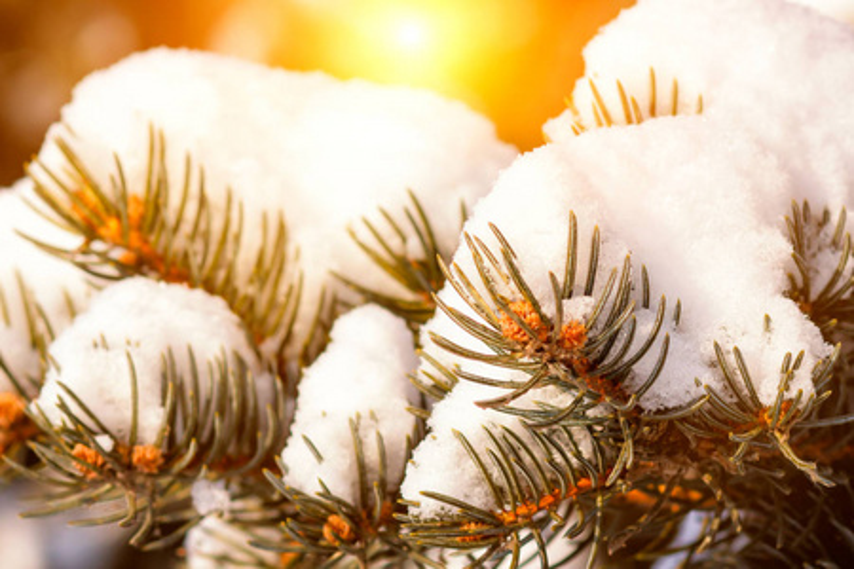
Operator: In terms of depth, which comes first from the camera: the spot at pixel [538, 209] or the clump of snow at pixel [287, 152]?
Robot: spot at pixel [538, 209]
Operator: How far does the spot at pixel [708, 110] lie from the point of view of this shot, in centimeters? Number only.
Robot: 32.4
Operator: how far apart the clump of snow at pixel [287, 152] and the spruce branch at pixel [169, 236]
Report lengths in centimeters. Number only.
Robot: 5.0
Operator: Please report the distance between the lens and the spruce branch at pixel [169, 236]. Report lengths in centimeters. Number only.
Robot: 37.6
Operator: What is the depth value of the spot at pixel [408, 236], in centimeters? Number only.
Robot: 37.1
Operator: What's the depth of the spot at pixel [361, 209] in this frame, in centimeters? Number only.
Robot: 38.0
